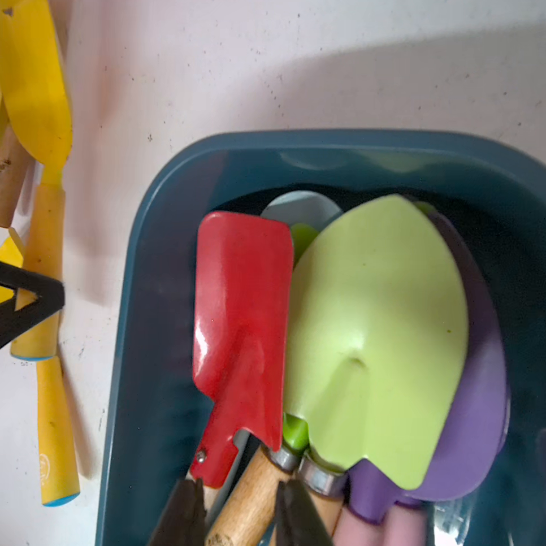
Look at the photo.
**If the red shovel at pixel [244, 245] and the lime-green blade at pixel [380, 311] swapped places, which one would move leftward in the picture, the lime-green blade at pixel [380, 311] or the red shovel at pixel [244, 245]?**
The lime-green blade

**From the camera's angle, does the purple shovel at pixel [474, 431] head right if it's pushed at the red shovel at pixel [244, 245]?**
No

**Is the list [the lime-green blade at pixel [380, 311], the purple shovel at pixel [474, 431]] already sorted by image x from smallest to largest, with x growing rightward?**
Yes

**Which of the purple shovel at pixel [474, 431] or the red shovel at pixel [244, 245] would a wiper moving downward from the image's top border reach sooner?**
The red shovel

